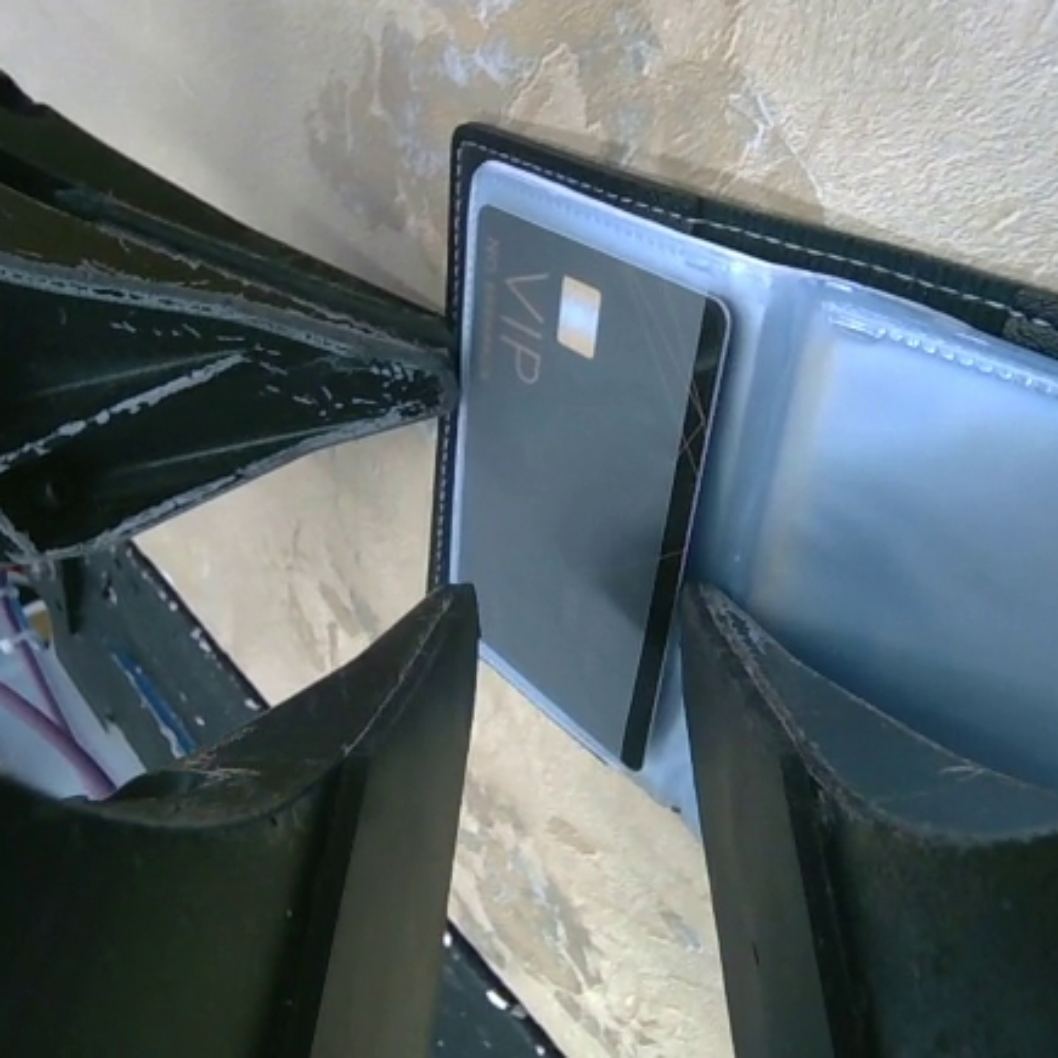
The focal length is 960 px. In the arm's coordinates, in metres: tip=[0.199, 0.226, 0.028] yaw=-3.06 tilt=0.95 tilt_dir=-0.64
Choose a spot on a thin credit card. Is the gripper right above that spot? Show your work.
Thin credit card: pixel (594, 353)
Where the gripper would land: (625, 584)
Gap right in the image ≈ -0.005 m
Gap up in the image ≈ 0.038 m
Image right, in the arm's axes = (cos(yaw), sin(yaw)) = (cos(-3.06), sin(-3.06)) = (-0.997, -0.082)
Image up, in the arm's axes = (-sin(yaw), cos(yaw)) = (0.082, -0.997)
Move = gap right × image right + gap up × image up = -0.005 × (-0.997, -0.082) + 0.038 × (0.082, -0.997) = (0.008, -0.037) m
New position = tip + move = (0.199, 0.226) + (0.008, -0.037) = (0.207, 0.189) m
Length of the move = √(0.008² + (-0.037)²) = 0.038 m
Lined up (within 0.02 m)? 0.038 ≥ 0.02, so no
